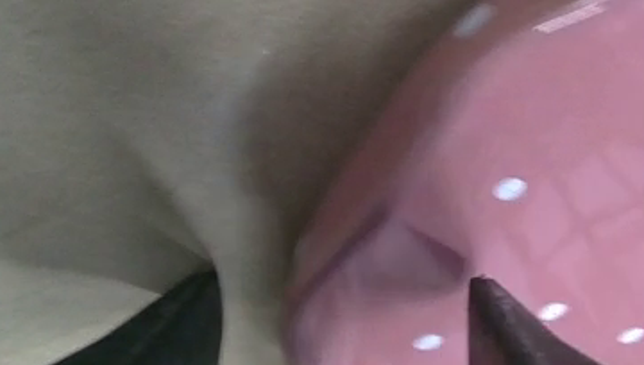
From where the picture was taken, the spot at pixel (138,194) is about 0.131 meters away.
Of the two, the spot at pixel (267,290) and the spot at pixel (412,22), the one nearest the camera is the spot at pixel (412,22).
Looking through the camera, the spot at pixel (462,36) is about 0.118 meters away.
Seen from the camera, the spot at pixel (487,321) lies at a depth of 0.121 meters.
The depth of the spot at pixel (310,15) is 0.114 meters.
